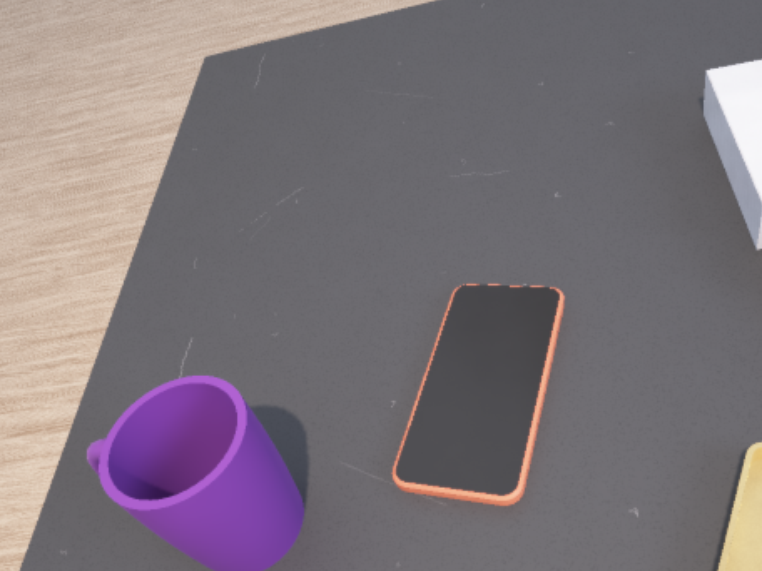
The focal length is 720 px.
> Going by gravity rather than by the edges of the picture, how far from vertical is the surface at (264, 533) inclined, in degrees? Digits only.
5
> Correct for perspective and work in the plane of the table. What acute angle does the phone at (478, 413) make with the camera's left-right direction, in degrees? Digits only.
72
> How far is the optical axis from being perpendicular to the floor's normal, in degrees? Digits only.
42
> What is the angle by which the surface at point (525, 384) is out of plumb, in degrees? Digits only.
90
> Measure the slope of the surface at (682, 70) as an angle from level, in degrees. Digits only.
0
